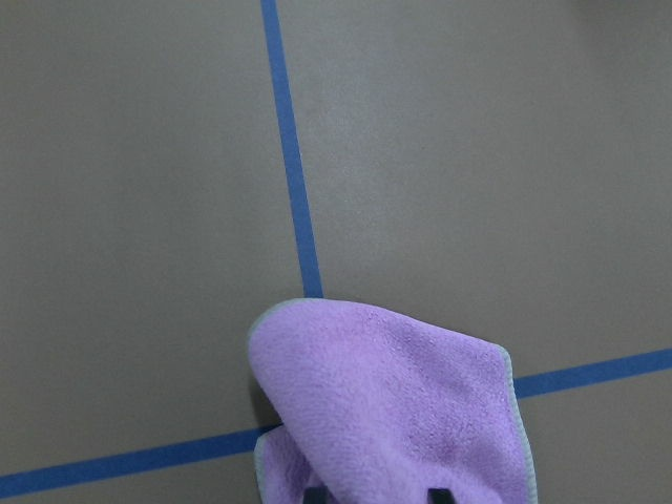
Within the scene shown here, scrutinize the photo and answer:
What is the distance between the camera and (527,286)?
266mm

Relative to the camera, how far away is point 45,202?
0.894 ft

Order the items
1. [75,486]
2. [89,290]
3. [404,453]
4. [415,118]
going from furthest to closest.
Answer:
[415,118] → [89,290] → [75,486] → [404,453]

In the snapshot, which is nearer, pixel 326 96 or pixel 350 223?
pixel 350 223

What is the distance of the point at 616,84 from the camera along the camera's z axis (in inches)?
12.19

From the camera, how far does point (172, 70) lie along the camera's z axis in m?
0.302

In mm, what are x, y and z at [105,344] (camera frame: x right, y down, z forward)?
(-119, 49, 249)

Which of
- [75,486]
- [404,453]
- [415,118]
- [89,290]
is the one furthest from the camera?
[415,118]

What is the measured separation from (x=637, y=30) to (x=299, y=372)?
31.8 centimetres

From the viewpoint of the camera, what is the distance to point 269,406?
0.242 metres

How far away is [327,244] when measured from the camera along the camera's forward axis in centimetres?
27.0

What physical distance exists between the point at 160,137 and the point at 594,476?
296 mm

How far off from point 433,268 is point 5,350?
0.227 metres

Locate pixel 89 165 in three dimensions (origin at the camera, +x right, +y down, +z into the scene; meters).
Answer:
(-0.143, -0.049, 0.280)

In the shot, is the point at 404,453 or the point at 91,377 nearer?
the point at 404,453

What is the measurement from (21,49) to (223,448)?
27.4cm

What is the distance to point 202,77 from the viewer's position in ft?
0.990

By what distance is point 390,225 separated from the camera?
0.902 feet

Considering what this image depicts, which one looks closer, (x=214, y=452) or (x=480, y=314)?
(x=214, y=452)

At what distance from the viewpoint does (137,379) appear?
244 mm

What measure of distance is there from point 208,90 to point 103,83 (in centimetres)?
6.5

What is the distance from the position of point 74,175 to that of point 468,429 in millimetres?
251

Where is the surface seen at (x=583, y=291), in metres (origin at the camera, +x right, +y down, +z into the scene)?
(0.135, 0.022, 0.266)
